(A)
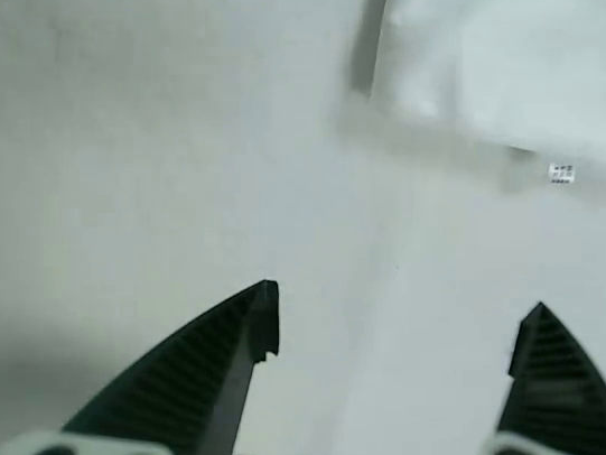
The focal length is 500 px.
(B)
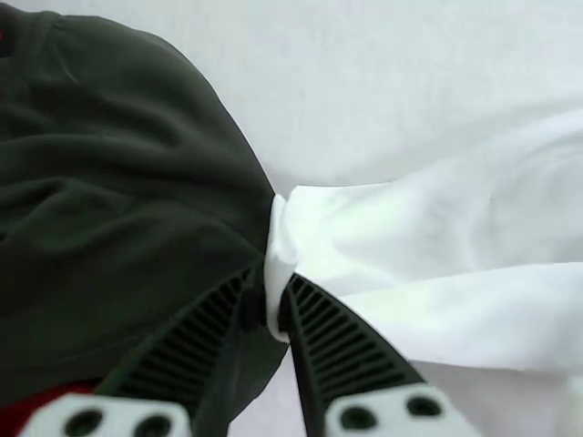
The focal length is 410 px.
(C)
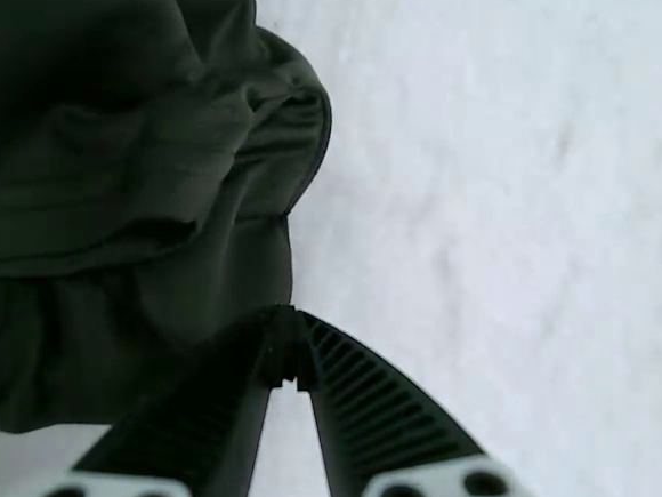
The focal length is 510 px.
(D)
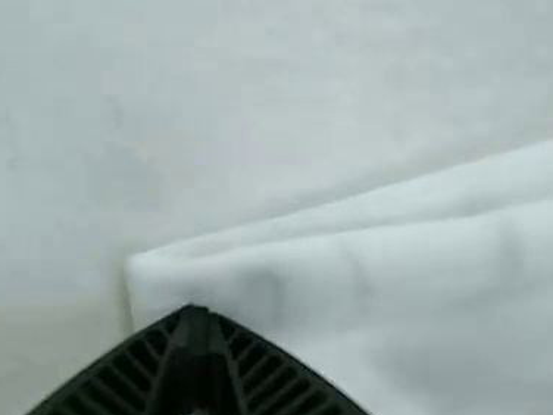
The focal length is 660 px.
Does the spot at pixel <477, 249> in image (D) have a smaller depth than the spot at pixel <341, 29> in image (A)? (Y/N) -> Y
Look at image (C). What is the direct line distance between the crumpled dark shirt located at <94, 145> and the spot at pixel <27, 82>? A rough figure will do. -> around 18 mm
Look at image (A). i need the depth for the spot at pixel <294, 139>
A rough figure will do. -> around 254 mm
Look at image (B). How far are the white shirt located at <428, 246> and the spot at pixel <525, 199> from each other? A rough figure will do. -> around 49 mm
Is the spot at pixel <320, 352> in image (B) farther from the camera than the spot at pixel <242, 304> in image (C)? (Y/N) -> N
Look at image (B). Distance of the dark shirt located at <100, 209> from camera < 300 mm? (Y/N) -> Y
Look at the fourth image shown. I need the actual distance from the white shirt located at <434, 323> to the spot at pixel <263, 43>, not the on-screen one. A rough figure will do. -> around 71 mm
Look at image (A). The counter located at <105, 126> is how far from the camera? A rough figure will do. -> around 247 mm
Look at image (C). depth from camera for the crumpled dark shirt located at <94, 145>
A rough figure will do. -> around 110 mm
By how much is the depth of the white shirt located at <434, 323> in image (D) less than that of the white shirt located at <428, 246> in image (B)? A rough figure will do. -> 30 mm
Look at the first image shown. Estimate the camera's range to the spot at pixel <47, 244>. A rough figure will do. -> around 252 mm
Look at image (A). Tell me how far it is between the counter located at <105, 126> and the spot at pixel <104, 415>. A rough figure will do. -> around 191 mm
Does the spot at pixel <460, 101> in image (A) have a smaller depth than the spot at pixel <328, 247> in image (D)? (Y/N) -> N
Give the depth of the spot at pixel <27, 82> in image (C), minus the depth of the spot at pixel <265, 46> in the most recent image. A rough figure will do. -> -31 mm
